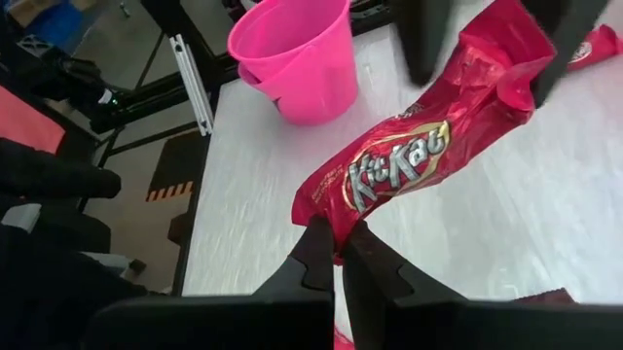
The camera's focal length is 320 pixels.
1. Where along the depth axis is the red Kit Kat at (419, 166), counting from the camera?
0.093 m
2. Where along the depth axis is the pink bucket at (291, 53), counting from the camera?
0.302 m
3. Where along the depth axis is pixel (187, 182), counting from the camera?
1.756 m
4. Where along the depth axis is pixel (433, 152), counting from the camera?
0.092 m
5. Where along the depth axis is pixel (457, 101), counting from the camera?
0.092 m
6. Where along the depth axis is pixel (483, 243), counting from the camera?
0.259 m
